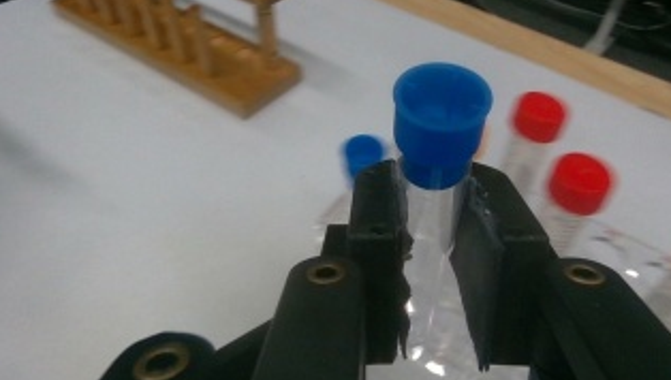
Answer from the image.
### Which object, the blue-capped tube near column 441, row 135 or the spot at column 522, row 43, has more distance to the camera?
the spot at column 522, row 43

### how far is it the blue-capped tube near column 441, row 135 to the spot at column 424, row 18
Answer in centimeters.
48.8 centimeters

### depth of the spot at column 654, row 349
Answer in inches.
2.0 inches

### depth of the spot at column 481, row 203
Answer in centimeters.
8.2 centimeters

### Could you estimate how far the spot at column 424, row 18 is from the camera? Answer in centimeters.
50.3 centimeters

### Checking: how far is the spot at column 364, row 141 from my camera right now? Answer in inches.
6.8 inches

